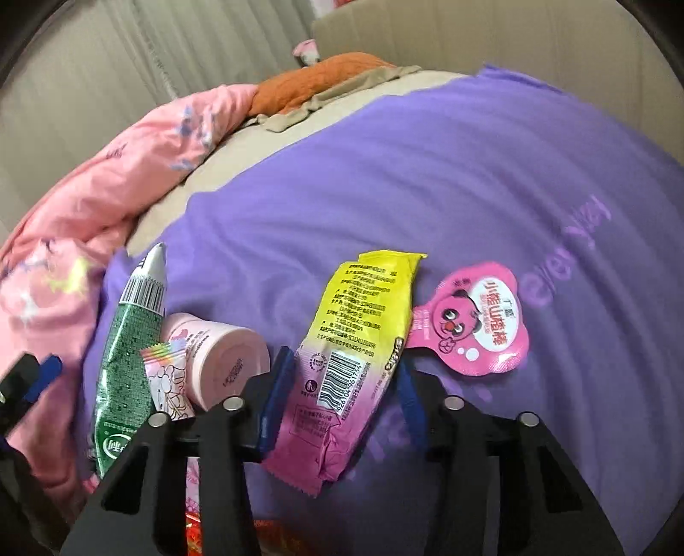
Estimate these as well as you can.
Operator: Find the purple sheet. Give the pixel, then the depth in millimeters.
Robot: (427,180), 199 mm
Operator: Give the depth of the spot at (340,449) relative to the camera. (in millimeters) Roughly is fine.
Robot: Approximately 96 mm.
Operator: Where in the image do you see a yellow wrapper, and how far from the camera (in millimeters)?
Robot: (354,342), 110 mm
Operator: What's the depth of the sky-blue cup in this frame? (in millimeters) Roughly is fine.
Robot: I can't see the sky-blue cup here.
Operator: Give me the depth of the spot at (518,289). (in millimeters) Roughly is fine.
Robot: Approximately 118 mm.
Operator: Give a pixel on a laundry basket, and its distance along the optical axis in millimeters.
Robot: I don't see the laundry basket anywhere in the frame.
